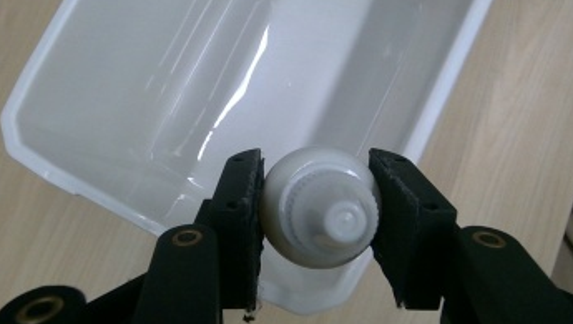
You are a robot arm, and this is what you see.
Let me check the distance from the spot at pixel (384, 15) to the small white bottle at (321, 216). 25.3 cm
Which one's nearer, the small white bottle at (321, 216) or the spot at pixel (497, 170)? The small white bottle at (321, 216)
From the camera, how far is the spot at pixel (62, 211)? 29.0 cm
